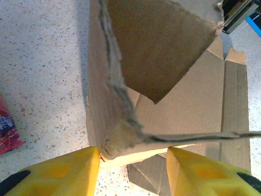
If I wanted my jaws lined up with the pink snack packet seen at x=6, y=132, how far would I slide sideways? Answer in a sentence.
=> The arm's lateral step to align the jaws with the pink snack packet seen at x=6, y=132 is 11.6 centimetres to the left.
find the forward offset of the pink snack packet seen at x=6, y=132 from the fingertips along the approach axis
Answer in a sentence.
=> The remaining forward travel before the fingers are even with the pink snack packet seen at x=6, y=132 is 4.4 centimetres.
